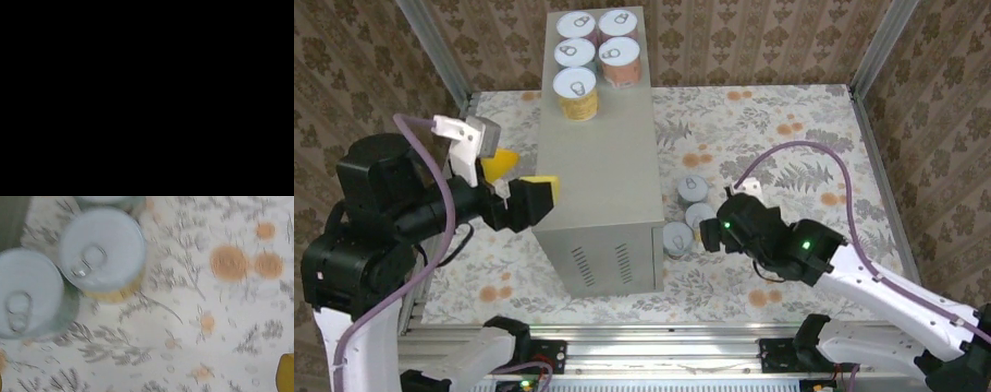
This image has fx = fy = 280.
Please report the distance between the lens and the teal can located at (16,294). Measure in meters. A rough figure will do. Format: JSON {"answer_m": 0.22}
how far is the hand from the yellow-sided can located at (101,251) at the finger tips
Measure in meters. A rough figure will do. Format: JSON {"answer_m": 0.15}
How far should the hand move laterally to line up with the teal can located at (16,294)? Measure in meters. A rough figure will do. Format: JSON Count right as positive. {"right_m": -0.10}
